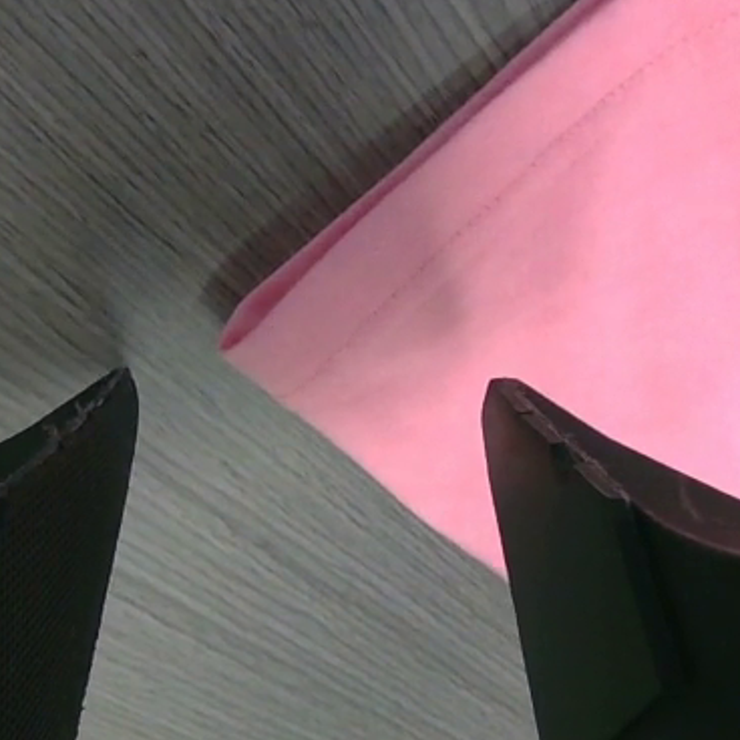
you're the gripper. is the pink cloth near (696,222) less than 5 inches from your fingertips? Yes
